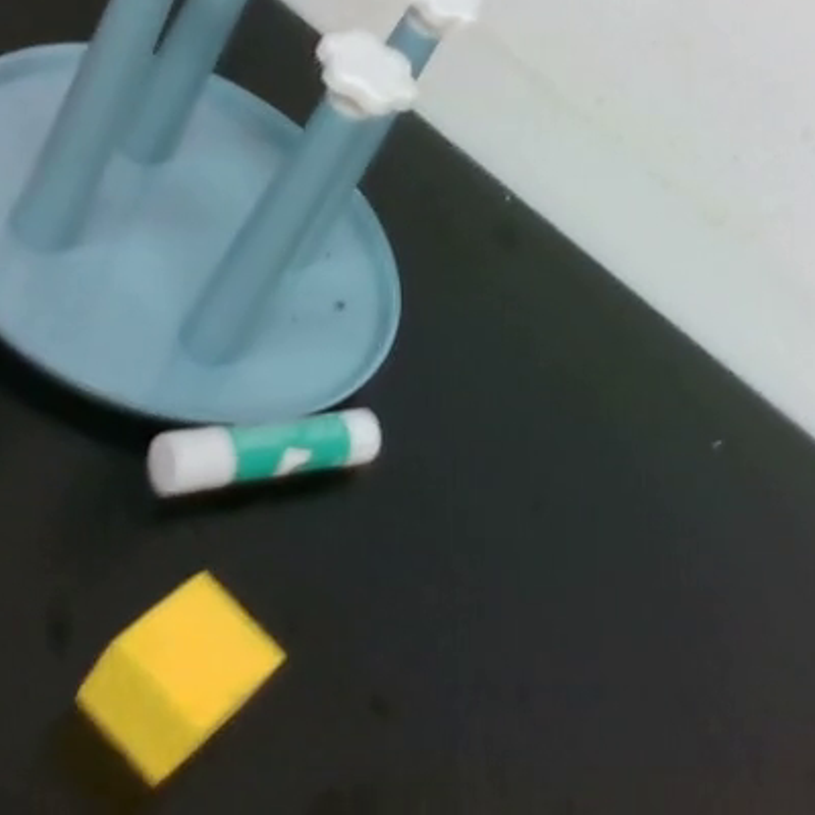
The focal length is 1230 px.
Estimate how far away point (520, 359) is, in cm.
45.3
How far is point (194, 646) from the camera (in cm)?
29.2
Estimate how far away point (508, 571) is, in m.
0.392
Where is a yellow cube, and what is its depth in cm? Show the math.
Position in the image: (172, 677)
Edges: (131, 627), (221, 722)
Span in the image = √((221 − 131)² + (722 − 627)²) = 131 px
Actual span ≈ 3.0 cm
Depth = focal length × actual span ÷ span in the image = 1230 × 3.0 ÷ 131 = 28.2 cm
